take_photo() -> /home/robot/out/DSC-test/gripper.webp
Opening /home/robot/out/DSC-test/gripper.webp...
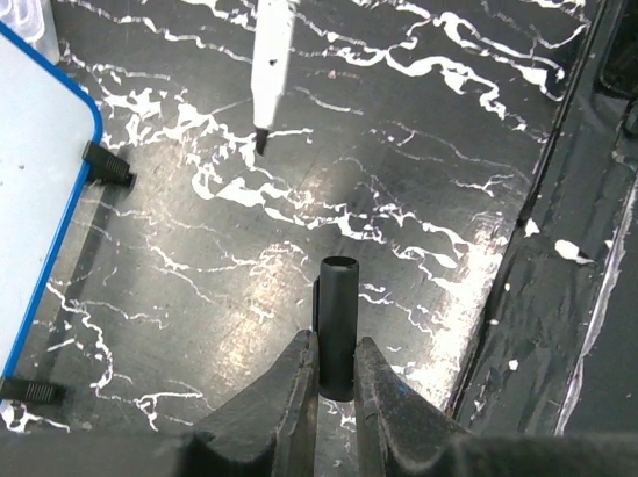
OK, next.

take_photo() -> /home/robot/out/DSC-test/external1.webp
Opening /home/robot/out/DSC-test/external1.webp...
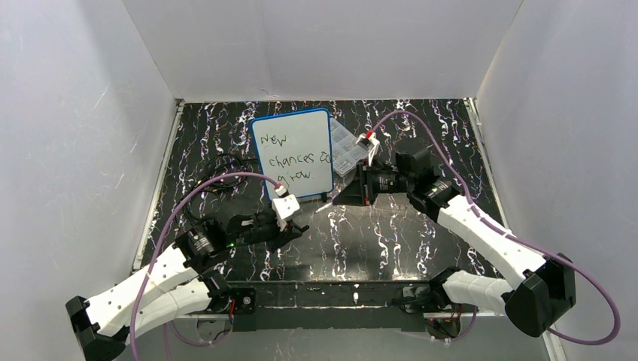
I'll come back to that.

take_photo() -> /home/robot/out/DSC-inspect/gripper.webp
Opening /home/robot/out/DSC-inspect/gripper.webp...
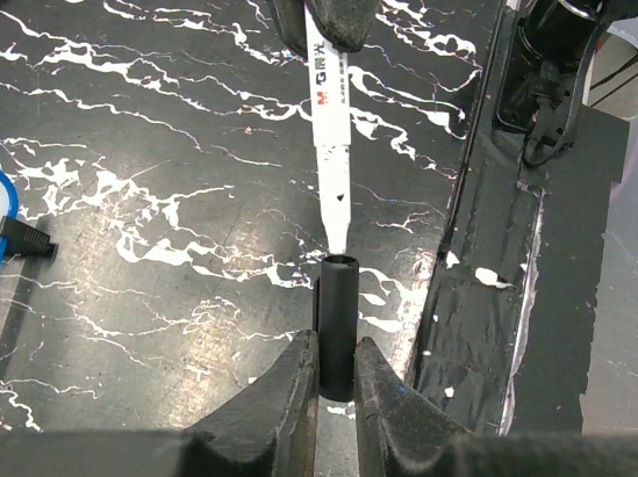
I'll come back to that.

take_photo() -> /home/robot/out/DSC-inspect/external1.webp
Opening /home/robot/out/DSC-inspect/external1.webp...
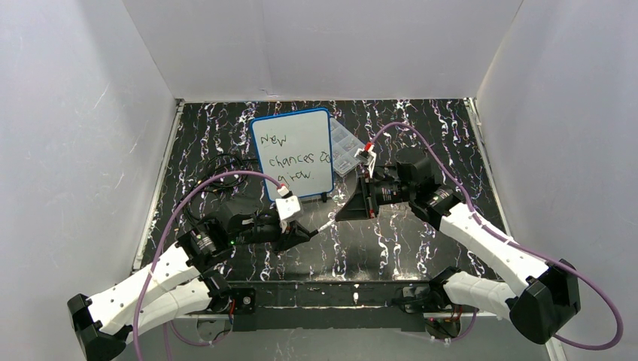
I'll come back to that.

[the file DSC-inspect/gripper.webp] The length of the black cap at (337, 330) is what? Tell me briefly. Estimated 41 mm.
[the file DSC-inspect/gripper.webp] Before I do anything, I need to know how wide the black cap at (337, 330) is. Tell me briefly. Something like 12 mm.
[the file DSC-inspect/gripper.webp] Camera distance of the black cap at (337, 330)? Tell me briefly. Close to 139 mm.
